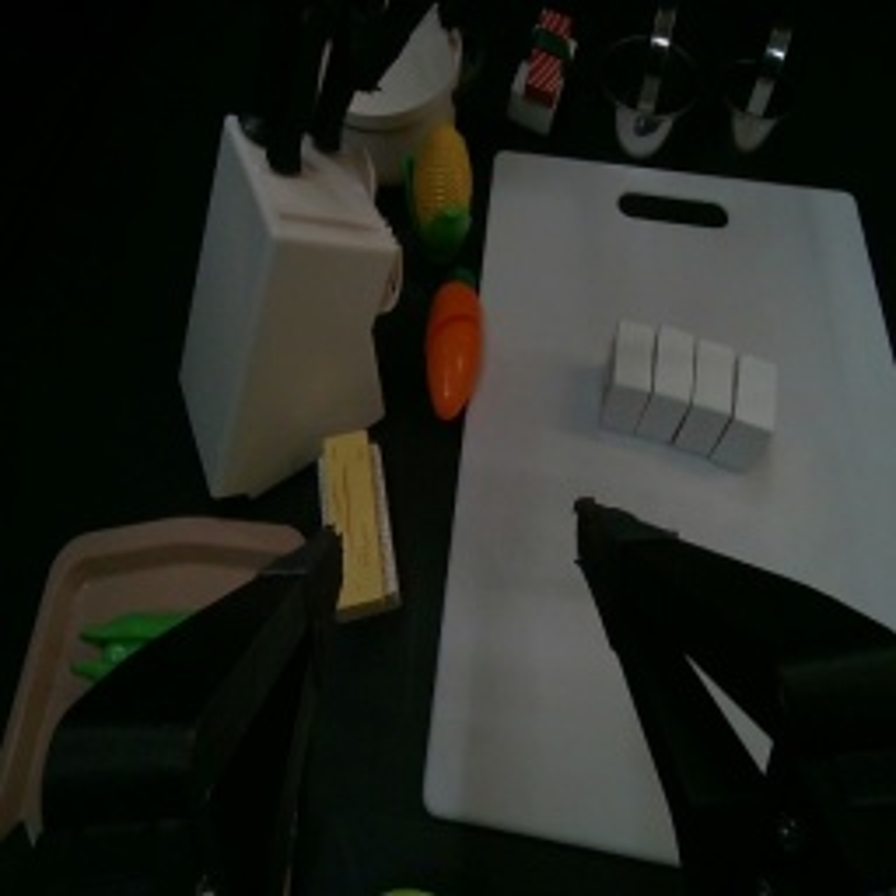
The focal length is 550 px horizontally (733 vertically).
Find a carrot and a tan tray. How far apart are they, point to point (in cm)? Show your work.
Carrot: at (460, 337), depth ≈ 32.7 cm
Tan tray: at (155, 572), depth ≈ 30.1 cm
Gap across the image ≈ 19.6 cm
Depth gap = 32.7 - 30.1 = 2.6 cm
Distance = √(gap across the image² + depth gap²) = √(19.6² + 2.6²) = 19.8 cm
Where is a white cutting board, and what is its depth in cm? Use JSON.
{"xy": [617, 484], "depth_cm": 32.0}
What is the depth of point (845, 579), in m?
0.299
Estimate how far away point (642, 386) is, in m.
0.293
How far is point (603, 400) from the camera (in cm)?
31.8
